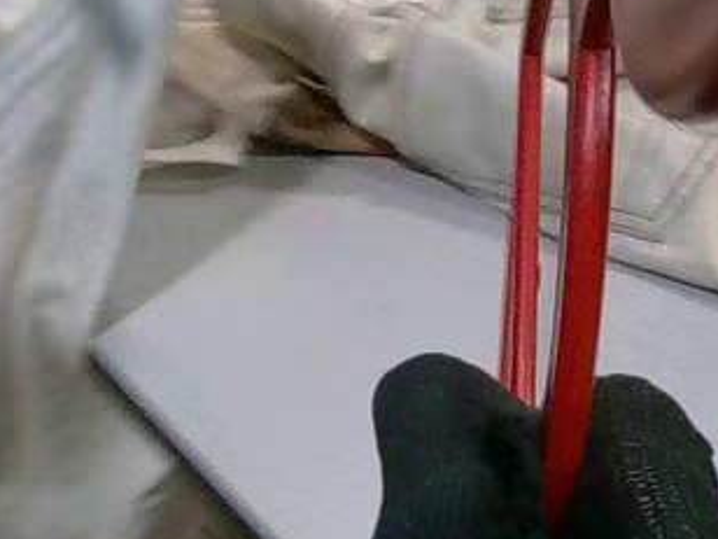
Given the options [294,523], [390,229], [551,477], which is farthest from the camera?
[390,229]

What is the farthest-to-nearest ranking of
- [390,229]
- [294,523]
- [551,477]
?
[390,229] > [294,523] > [551,477]

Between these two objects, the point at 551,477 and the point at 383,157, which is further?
the point at 383,157

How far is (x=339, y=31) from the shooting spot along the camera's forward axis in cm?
44.7

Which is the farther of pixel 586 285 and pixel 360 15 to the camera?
pixel 360 15

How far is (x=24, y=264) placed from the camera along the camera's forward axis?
1.227 feet

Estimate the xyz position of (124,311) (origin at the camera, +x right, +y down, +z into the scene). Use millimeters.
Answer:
(-87, 16, 366)

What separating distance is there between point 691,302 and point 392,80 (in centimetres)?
17.2

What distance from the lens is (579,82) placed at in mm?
81

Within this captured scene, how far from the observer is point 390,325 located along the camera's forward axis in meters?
0.358

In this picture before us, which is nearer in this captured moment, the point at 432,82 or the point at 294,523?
the point at 294,523

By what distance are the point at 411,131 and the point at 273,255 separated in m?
0.095

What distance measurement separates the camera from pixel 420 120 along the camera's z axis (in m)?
0.441

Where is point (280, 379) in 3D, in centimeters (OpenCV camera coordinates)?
(-2.7, 3.9, 33.4)

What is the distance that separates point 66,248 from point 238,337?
0.075 meters

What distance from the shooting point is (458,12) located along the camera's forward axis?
0.544 m

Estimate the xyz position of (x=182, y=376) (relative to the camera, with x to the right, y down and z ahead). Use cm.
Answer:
(-6.1, 3.8, 33.7)

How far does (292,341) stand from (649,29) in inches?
11.34

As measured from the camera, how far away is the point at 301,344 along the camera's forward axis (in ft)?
1.148

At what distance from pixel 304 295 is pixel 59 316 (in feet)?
0.296

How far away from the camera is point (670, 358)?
13.37 inches

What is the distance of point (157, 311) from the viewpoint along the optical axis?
36.6 cm

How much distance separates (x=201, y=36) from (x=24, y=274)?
0.166 meters
